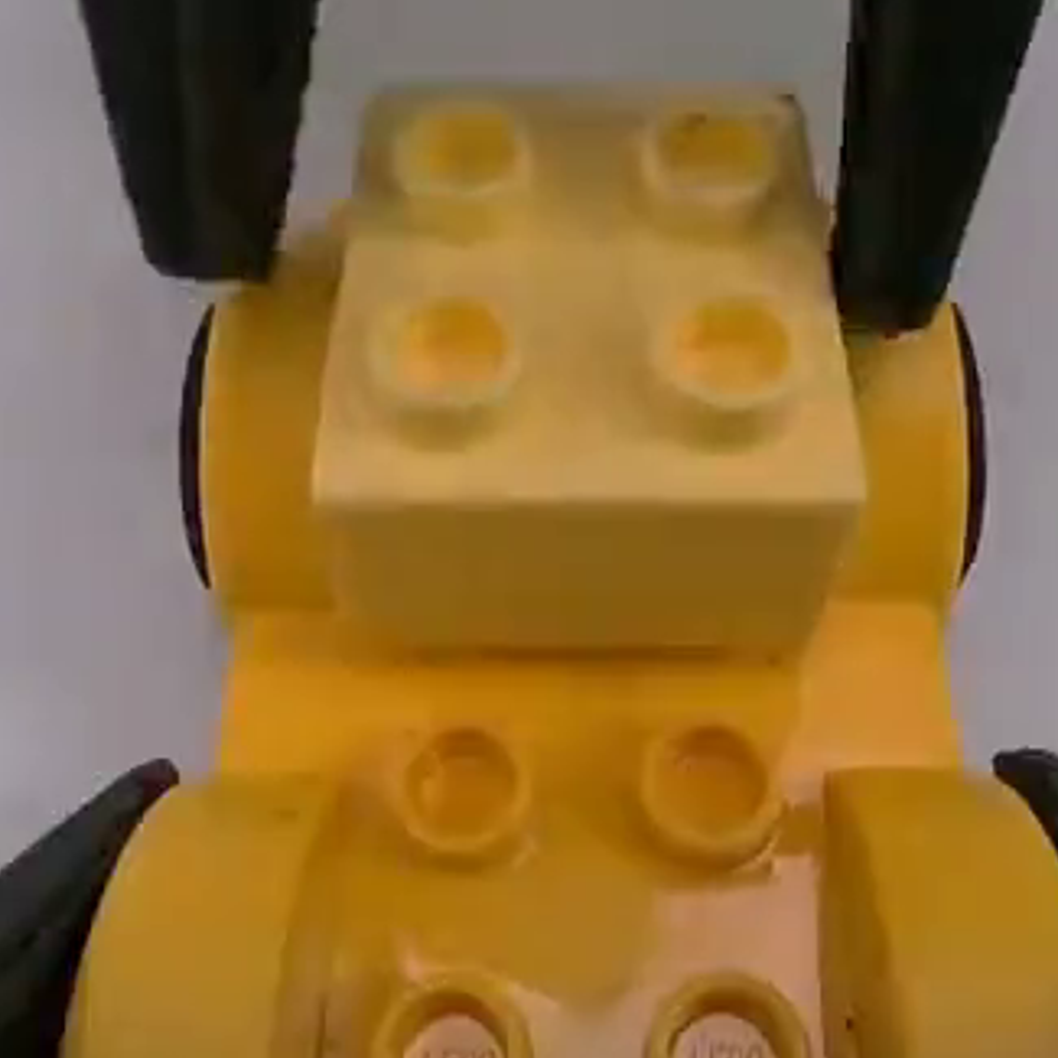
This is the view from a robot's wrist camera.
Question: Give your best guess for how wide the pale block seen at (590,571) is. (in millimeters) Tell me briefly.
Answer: Around 32 mm across.

